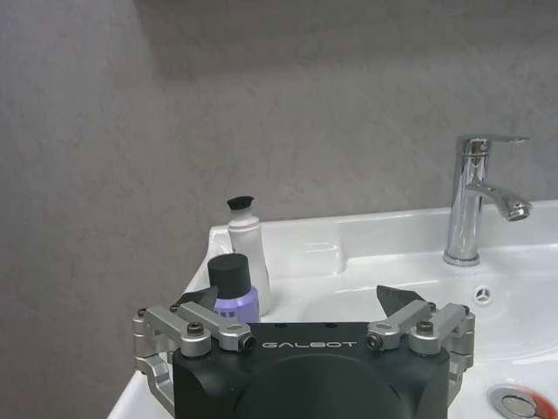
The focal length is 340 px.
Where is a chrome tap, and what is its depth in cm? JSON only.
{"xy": [472, 188], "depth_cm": 45.8}
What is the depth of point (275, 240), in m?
0.541
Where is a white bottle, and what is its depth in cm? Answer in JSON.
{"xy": [245, 227], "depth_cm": 38.9}
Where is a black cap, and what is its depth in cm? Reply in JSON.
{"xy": [229, 272], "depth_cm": 26.9}
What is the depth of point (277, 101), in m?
0.523
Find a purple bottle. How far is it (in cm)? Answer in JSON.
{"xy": [237, 305], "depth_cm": 27.2}
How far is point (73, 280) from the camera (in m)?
0.606
